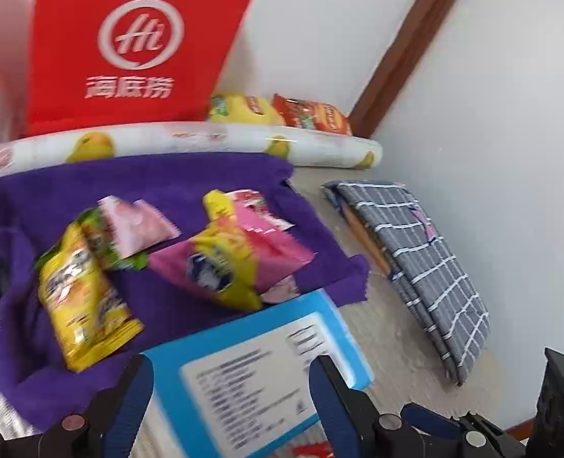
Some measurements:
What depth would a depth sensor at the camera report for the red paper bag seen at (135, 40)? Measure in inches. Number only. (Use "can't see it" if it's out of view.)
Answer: 9.9
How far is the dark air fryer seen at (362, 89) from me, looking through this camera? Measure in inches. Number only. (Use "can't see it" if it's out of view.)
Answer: can't see it
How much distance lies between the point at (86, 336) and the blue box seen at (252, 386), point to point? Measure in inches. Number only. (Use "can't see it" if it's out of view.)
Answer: 4.2
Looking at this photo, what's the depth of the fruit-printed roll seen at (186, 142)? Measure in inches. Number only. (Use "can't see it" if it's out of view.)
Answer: 13.0
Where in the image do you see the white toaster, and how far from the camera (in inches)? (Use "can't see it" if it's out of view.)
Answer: can't see it
